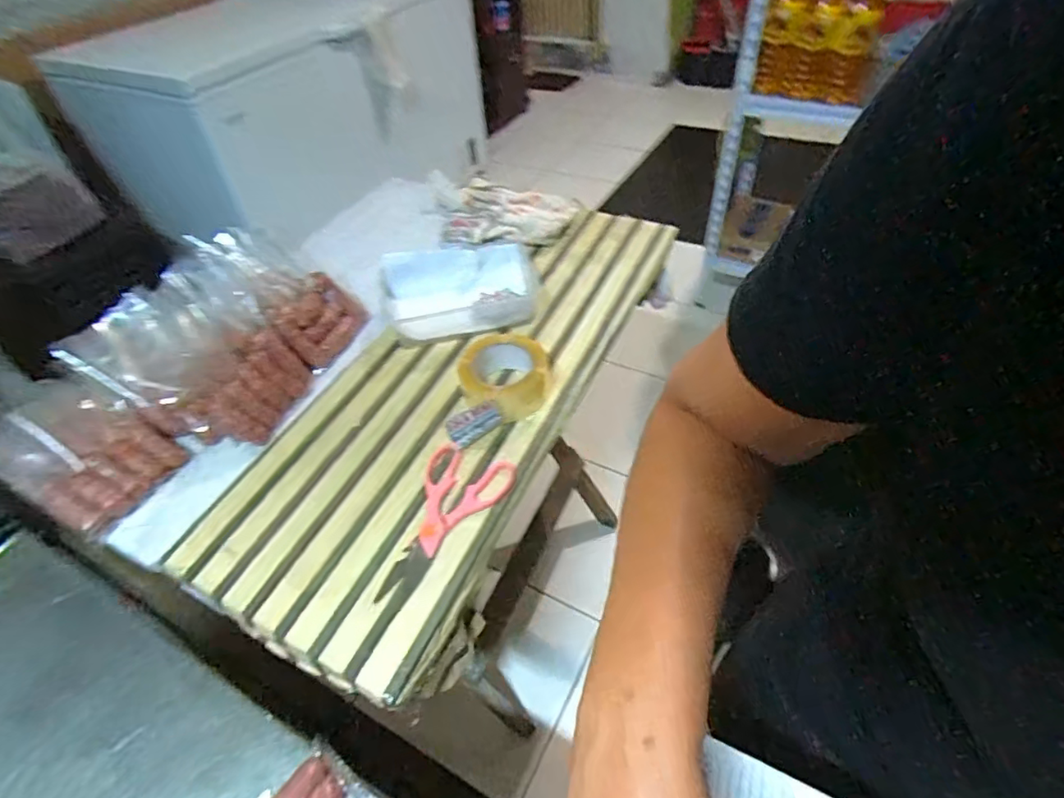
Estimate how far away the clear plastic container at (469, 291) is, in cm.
85.2
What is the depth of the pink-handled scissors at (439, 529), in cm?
61.4
